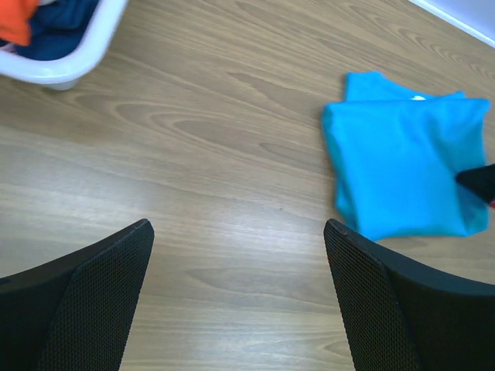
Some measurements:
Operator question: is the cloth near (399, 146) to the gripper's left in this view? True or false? false
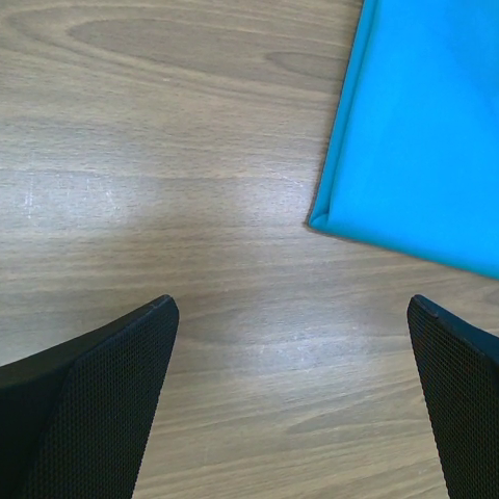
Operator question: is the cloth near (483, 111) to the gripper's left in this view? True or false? false
